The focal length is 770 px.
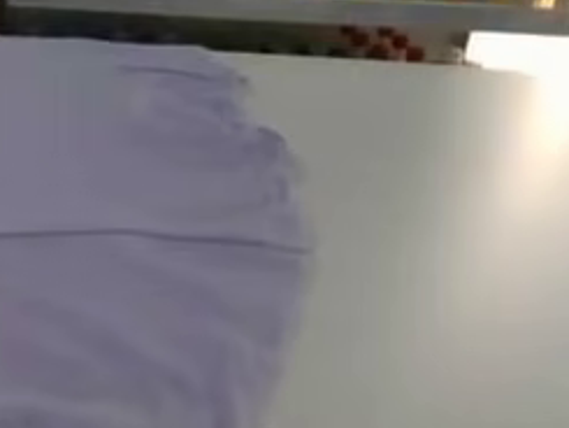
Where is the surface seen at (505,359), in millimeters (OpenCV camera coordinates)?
(83, 57, 318)

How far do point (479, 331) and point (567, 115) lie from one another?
0.328m

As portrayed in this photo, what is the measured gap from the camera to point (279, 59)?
0.624m

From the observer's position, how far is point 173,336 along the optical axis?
279 millimetres

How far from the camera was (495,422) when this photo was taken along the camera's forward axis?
0.924ft

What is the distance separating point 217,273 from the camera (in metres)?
0.327

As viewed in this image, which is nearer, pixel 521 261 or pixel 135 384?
pixel 135 384

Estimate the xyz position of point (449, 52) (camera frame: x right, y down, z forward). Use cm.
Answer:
(28.6, -28.9, 153.6)

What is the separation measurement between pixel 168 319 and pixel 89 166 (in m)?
0.138

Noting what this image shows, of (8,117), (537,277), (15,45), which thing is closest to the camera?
(537,277)

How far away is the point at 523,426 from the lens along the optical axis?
11.12 inches

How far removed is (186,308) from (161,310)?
0.035ft

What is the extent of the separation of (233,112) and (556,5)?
3.141ft

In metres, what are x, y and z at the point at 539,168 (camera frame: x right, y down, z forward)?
(0.148, -0.025, 0.509)

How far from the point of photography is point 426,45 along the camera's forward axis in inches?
58.82

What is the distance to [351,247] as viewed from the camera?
0.373 metres

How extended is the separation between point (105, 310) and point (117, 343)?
0.071 feet

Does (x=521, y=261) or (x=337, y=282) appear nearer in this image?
(x=337, y=282)

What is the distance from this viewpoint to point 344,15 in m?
1.192

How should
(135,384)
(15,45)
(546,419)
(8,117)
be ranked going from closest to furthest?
(135,384)
(546,419)
(8,117)
(15,45)

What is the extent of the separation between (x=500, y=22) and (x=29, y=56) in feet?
2.994

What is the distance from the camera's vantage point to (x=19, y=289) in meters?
0.286

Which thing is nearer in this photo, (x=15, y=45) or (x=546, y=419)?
(x=546, y=419)
